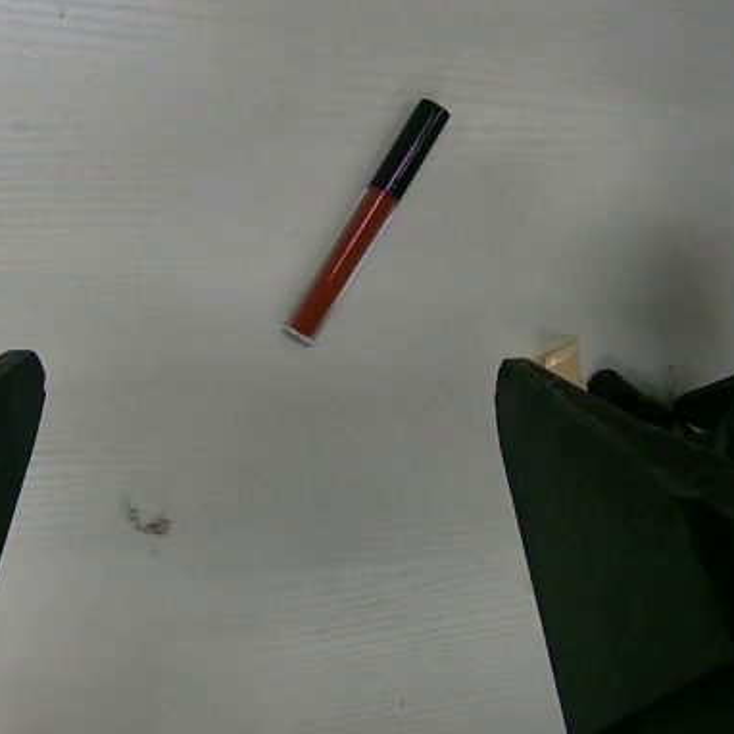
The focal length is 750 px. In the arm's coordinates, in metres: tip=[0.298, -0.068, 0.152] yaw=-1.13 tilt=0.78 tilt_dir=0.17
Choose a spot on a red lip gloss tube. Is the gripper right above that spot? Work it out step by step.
Red lip gloss tube: at (429, 118)
Where the gripper would land: (186, 282)
Error right in the picture ≈ 0.089 m
Error up in the picture ≈ 0.061 m
Picture right, in the arm's axes = (cos(yaw), sin(yaw)) = (cos(-1.13), sin(-1.13)) = (0.427, -0.904)
Picture up, in the arm's axes = (-sin(yaw), cos(yaw)) = (0.904, 0.427)
Move = error right · picture right + error up · picture up = 0.089 · (0.427, -0.904) + 0.061 · (0.904, 0.427) = (0.093, -0.054) m
Goal = tip + move = (0.298, -0.068) + (0.093, -0.054) = (0.391, -0.122) m
Distance to move = √(0.093² + (-0.054)²) = 0.108 m
Lined up (within 0.02 m)? 0.108 ≥ 0.02, so no
